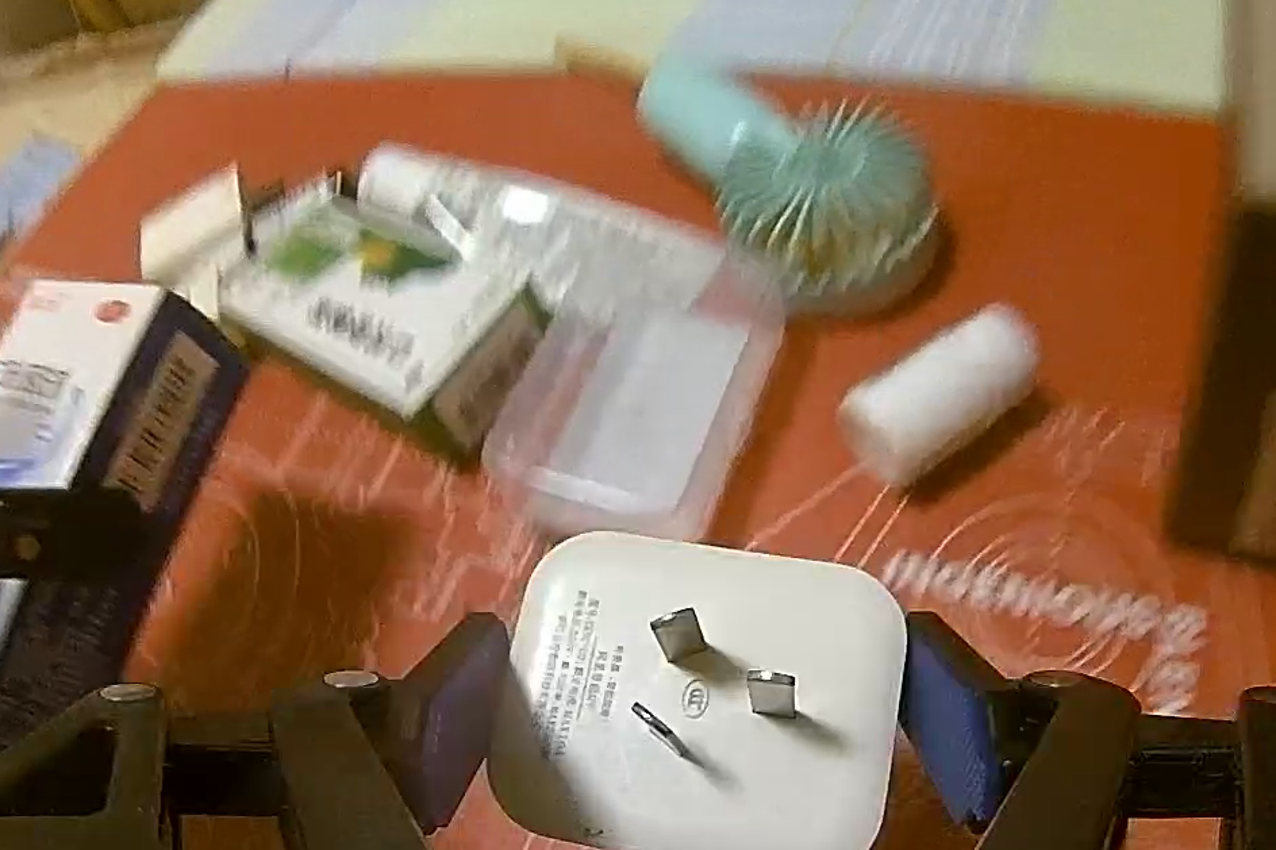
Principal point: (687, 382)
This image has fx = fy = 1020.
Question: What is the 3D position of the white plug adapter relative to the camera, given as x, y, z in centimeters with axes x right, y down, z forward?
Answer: (0.1, 4.1, 12.2)

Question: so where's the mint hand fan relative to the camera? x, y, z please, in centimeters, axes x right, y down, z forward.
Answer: (3.2, -5.3, 27.8)

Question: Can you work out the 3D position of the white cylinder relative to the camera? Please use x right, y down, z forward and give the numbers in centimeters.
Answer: (5.9, 0.3, 24.0)

